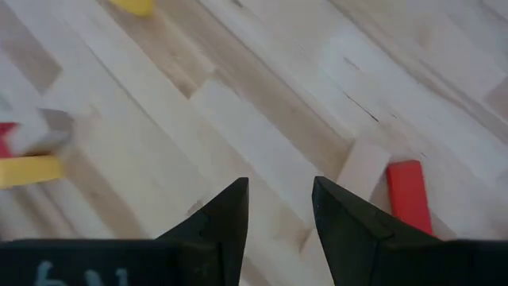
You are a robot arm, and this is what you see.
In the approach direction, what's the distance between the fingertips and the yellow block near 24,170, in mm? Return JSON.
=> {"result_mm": 147}
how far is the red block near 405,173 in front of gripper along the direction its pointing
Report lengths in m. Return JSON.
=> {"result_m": 0.088}
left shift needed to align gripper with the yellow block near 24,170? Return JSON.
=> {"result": true}
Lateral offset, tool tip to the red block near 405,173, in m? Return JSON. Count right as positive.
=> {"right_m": 0.108}
